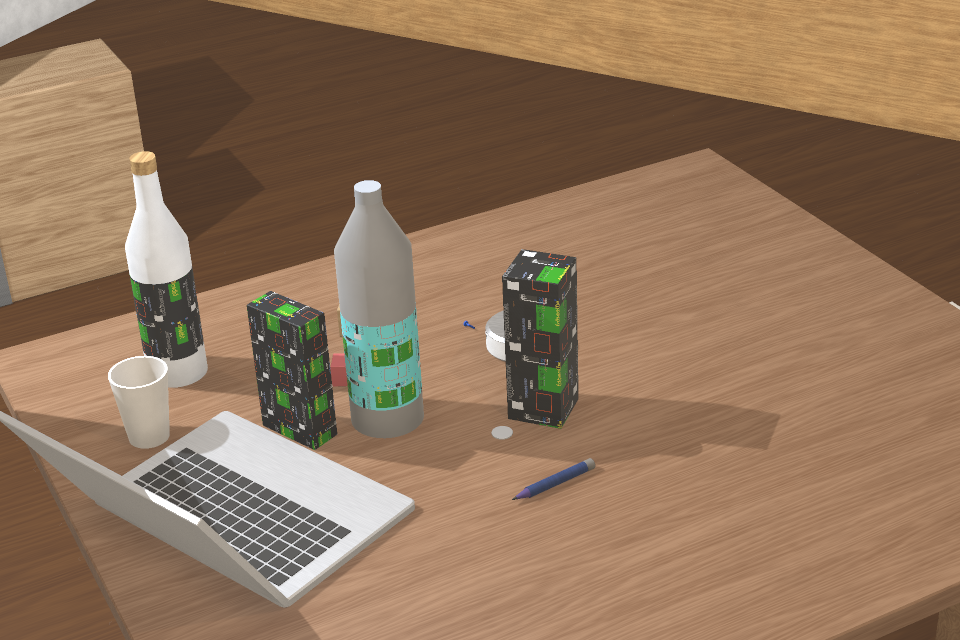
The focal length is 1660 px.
Distance of the cup @ (x=142, y=399) from the lens?
Answer:
Around 1.92 m.
Give the depth of the box @ (x=292, y=369) relative to the camera.
Answer:
1.90 m, roughly.
What distance is there between the point at (x=560, y=340) and the cup @ (x=142, y=399)?
Answer:
0.49 m or so.
